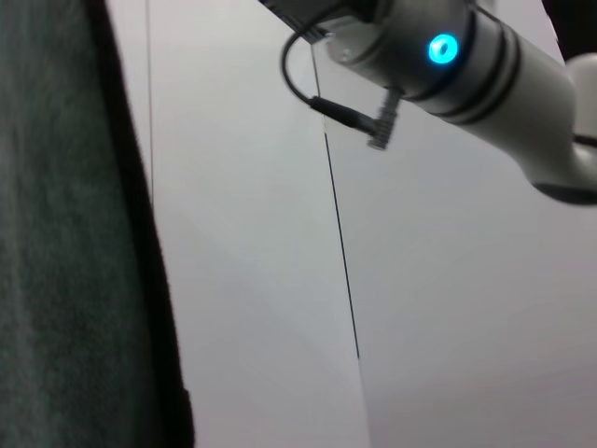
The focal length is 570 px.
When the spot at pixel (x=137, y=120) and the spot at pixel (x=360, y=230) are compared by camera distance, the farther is the spot at pixel (x=360, y=230).
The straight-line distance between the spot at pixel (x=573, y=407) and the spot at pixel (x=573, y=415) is 1 cm.
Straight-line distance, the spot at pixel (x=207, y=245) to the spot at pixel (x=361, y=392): 30 cm.
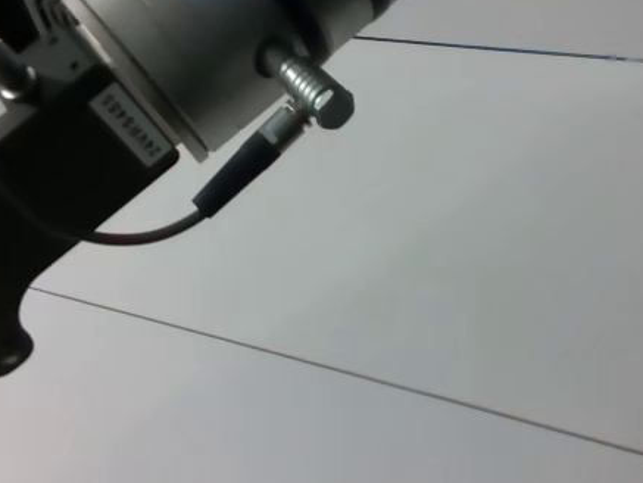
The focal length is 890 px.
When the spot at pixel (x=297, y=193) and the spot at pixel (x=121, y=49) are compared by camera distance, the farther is the spot at pixel (x=297, y=193).
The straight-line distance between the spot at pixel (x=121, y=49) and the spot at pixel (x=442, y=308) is 38 cm.
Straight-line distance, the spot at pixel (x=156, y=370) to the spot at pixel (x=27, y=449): 10 cm.
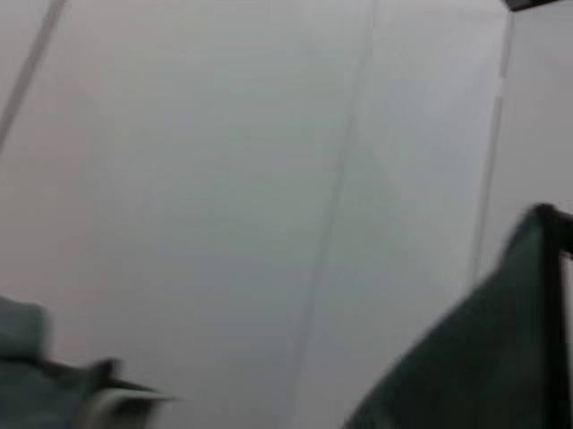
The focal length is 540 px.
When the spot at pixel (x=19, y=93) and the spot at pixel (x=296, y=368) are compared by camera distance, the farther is the spot at pixel (x=296, y=368).
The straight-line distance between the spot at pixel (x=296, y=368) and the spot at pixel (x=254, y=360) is 6 cm.
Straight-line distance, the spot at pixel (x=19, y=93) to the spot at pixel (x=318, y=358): 41 cm.
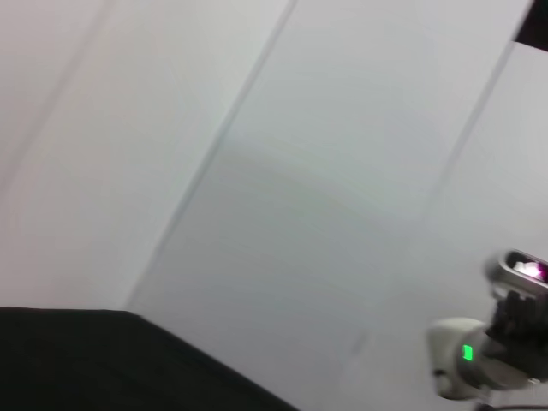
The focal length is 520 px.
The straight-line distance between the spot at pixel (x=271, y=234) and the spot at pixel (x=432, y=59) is 41 cm.
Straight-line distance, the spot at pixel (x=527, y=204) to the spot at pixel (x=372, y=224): 27 cm.
